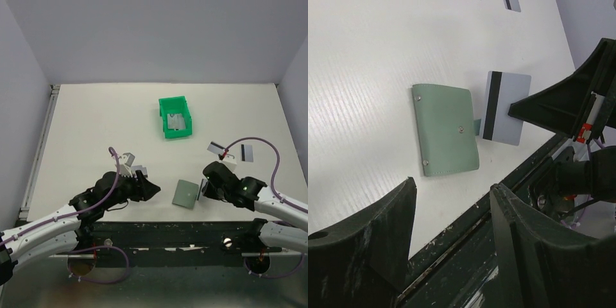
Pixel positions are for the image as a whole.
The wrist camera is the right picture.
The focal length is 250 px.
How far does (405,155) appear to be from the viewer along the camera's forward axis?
0.268m

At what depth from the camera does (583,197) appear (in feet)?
1.766

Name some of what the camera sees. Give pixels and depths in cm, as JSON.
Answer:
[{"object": "snap stud", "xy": [461, 129], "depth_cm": 30.3}, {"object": "credit card", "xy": [505, 107], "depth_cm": 30.4}]

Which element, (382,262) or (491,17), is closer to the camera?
(382,262)

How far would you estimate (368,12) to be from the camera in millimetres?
259

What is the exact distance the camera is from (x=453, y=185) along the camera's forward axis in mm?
309

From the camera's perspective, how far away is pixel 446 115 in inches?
11.45

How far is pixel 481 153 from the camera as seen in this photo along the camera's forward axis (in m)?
0.351

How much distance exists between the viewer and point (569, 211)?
0.470 m

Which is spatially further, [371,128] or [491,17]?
[491,17]

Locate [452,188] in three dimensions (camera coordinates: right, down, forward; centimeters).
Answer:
(-1.1, 4.2, 30.7)

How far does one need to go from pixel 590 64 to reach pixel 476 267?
0.268 m

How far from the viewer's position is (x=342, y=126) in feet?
0.743

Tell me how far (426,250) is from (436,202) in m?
0.052

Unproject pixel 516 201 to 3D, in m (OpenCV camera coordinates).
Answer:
(0.024, 0.021, 0.109)

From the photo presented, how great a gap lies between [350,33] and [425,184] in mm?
168

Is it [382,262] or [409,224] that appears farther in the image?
[409,224]

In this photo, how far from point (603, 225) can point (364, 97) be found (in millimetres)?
653
